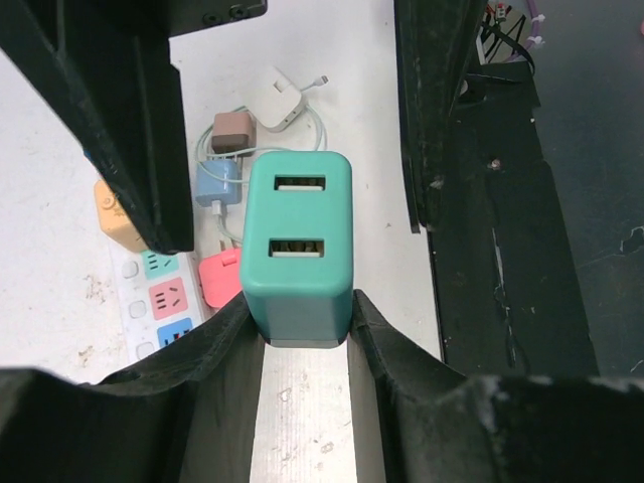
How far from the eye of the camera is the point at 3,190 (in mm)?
512

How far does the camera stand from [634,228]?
0.42m

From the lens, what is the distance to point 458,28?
0.300 feet

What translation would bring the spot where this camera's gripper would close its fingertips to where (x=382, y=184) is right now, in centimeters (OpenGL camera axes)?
(7.0, 7.9, -31.8)

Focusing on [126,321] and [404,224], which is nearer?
[126,321]

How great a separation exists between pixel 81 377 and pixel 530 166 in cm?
50.6

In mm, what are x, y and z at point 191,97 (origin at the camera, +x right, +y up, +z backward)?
(-159, 176, -533)

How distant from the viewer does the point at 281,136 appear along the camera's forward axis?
501 millimetres

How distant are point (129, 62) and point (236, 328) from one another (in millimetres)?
83

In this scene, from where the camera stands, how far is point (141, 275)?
0.42m

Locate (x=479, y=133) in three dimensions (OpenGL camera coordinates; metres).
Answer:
(0.171, 0.118, -0.474)

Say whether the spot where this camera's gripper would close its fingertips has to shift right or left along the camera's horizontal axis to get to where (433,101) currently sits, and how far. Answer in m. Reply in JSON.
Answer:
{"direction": "right", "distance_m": 0.031}

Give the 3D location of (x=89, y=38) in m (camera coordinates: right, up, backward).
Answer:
(-0.059, 0.051, -0.109)

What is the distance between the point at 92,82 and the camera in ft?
0.36

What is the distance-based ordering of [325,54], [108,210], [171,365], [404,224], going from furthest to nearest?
[325,54] → [404,224] → [108,210] → [171,365]

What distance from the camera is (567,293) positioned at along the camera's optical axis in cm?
40.7

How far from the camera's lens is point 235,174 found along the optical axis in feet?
1.54

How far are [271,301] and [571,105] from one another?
0.50 metres

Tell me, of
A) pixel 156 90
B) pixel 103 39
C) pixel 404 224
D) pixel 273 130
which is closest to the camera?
pixel 103 39

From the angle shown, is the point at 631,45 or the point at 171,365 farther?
the point at 631,45

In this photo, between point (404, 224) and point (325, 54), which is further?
point (325, 54)

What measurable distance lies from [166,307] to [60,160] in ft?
0.83

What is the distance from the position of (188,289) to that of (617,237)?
0.42 meters

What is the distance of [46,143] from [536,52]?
23.45 inches

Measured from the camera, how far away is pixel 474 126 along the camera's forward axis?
47.8cm

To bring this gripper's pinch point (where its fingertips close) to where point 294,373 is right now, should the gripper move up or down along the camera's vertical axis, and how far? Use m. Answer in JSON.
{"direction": "down", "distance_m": 0.019}

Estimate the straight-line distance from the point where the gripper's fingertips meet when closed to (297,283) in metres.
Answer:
0.06
